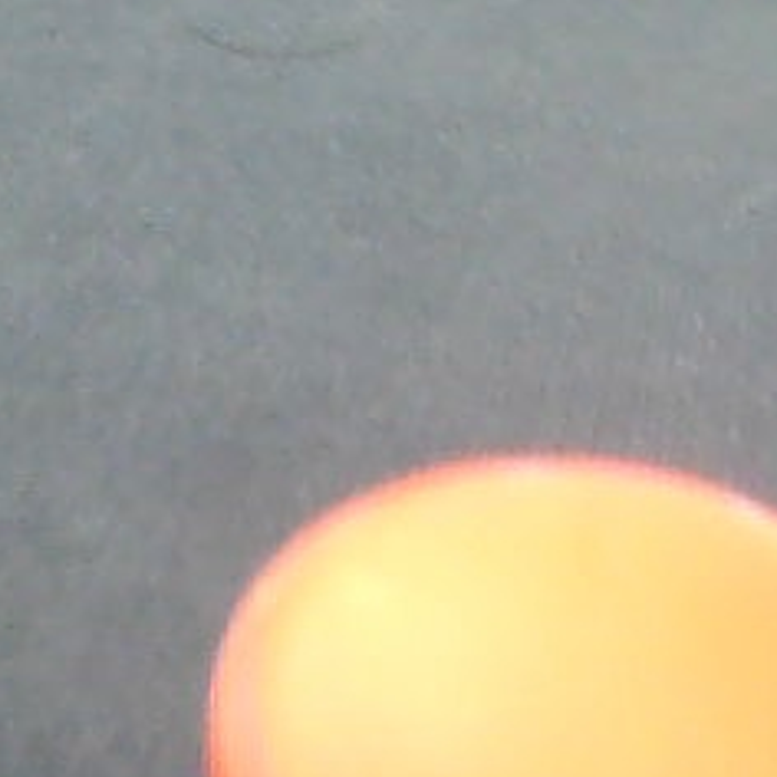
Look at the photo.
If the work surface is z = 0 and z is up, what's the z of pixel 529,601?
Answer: 7.1 cm
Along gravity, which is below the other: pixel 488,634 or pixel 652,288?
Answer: pixel 652,288
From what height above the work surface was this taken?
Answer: 14.2 cm
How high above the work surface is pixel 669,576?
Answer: 7.2 cm
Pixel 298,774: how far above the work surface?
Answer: 7.0 cm
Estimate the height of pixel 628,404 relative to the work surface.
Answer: 0.0 cm
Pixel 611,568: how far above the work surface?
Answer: 7.2 cm
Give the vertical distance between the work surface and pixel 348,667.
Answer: 7.0 cm
